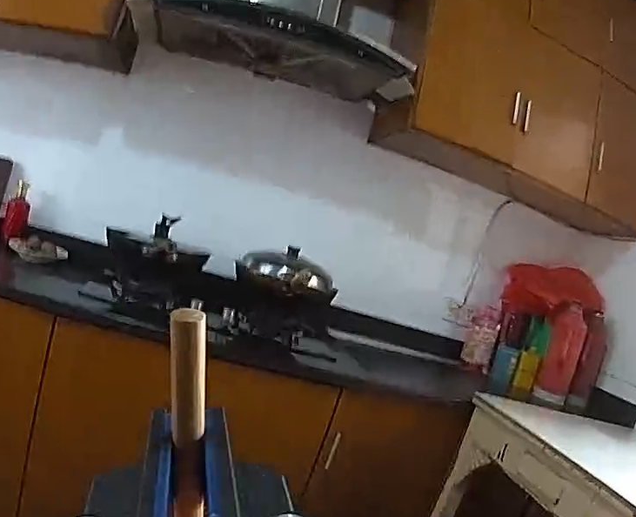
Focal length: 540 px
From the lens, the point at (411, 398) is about 1.43 metres away.
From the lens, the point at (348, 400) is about 1.39 metres away.
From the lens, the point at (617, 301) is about 1.96 metres away.
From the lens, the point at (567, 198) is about 1.79 metres away.
